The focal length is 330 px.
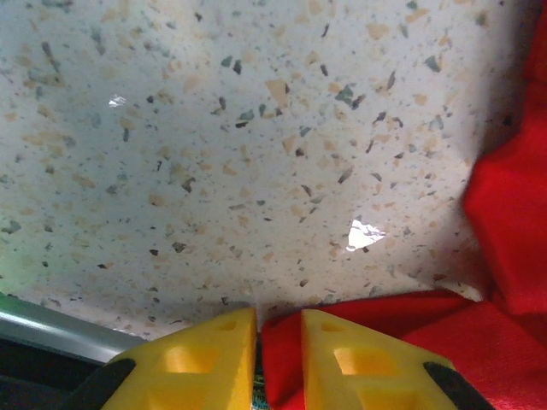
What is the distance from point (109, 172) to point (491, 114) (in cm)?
8.4

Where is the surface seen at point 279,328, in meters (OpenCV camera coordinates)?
(0.002, 0.035, 0.093)

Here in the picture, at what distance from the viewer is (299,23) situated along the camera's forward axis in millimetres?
61

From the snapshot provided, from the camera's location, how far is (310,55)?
6.3 cm

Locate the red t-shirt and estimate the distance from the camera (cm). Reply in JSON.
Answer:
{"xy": [503, 213], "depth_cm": 7.7}

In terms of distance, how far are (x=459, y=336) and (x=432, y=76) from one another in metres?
0.062

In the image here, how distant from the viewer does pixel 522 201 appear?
75 millimetres

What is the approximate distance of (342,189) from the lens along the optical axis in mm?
78

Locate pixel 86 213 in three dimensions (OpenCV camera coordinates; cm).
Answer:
(-4.3, 0.2, 7.7)

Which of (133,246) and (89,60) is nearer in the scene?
(89,60)

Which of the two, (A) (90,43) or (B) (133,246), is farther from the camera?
(B) (133,246)

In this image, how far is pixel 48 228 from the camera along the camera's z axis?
0.078 m

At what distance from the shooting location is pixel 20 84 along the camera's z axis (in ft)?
0.205

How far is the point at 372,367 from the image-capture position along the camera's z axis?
7.2cm

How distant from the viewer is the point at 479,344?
8.0 cm

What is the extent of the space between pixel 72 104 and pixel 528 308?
4.18 inches

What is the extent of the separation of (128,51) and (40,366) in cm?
9.6
